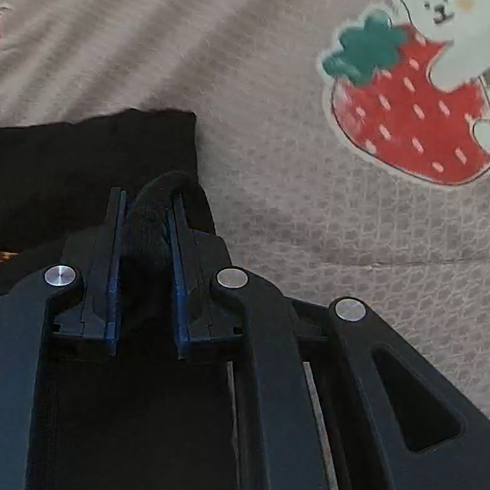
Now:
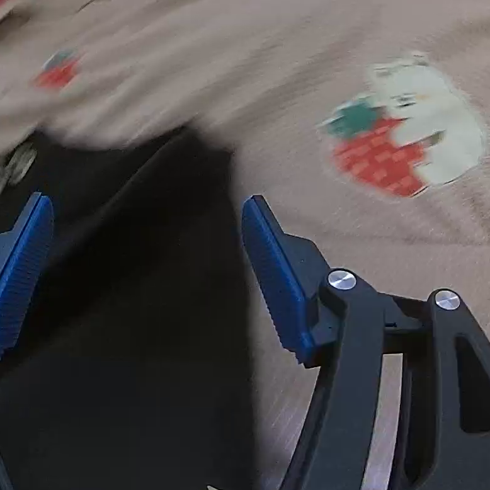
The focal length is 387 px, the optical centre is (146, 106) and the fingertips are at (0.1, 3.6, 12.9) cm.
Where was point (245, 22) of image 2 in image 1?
out of view
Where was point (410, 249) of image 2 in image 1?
[468, 271]
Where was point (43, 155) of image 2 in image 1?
out of view
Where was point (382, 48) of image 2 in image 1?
out of view
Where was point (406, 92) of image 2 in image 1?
out of view
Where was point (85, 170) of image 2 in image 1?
[17, 153]
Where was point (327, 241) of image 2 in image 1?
[342, 264]
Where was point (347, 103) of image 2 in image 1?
[353, 23]
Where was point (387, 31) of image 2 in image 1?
out of view
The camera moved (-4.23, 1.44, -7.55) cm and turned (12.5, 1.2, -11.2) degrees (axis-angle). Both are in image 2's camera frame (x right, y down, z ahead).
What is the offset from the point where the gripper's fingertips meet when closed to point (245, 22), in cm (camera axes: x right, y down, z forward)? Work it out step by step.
Match in image 1: out of view, so can't triangulate
Depth ≈ 30.8 cm
Right of the camera ≈ 8.1 cm
Down from the camera ≈ -6.9 cm
Offset = (right, down, depth) - fingertips = (8.1, -6.9, 30.8) - (0.1, 3.6, 12.9) = (8.0, -10.5, 17.9) cm
Between the fingers? no
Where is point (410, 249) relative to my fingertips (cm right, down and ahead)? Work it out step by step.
Match in image 1: (468, 271)
Lens distortion: too large to triangulate
Depth ≈ 13.9 cm
Right of the camera ≈ 12.2 cm
Down from the camera ≈ 6.6 cm
Offset = (right, down, depth) - fingertips = (12.2, 6.6, 13.9) - (0.1, 3.6, 12.9) = (12.1, 3.0, 1.0) cm
Between the fingers? no
